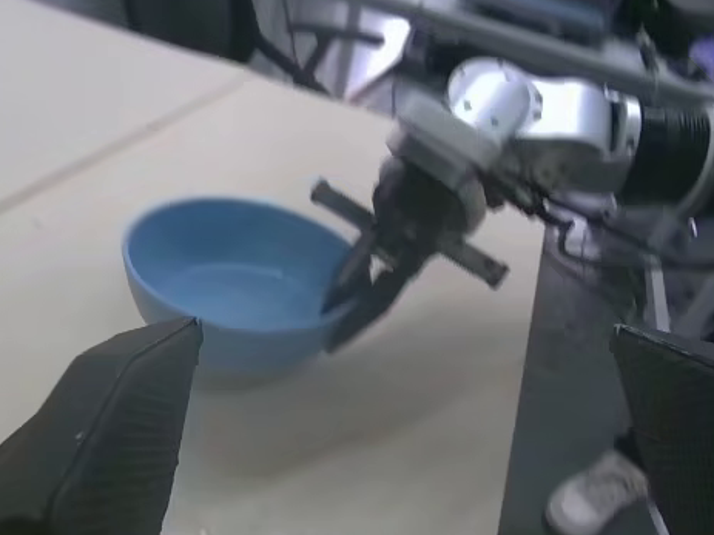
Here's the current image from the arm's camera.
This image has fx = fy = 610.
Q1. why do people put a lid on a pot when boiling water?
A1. it keeps the heat in so the water boils faster.

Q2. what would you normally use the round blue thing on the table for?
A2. holding or serving food

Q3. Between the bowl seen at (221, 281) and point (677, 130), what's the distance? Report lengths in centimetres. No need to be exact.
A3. 29 centimetres

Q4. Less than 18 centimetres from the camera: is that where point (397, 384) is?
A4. No

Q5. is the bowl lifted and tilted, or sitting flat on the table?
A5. it looks tilted, with the other arm's gripper at its edge.

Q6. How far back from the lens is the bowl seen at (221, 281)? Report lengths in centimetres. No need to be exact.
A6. 38 centimetres

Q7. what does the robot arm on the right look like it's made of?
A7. metal and plastic, by the look of it

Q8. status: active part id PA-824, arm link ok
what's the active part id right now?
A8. PA-824

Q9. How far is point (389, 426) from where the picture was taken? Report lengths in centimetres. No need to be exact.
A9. 33 centimetres

